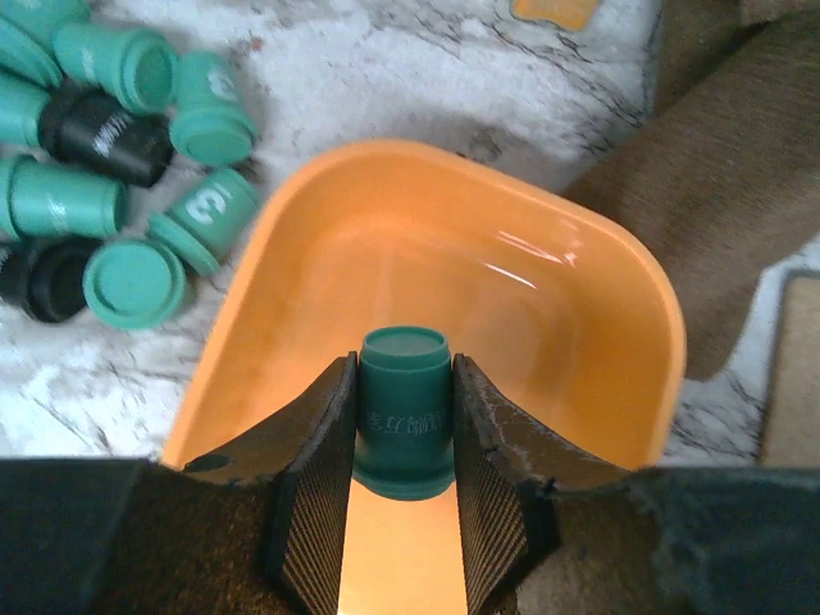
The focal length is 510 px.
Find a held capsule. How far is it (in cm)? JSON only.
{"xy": [404, 428], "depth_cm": 12.5}
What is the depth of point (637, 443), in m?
0.187
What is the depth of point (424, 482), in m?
0.127
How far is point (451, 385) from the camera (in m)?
0.132
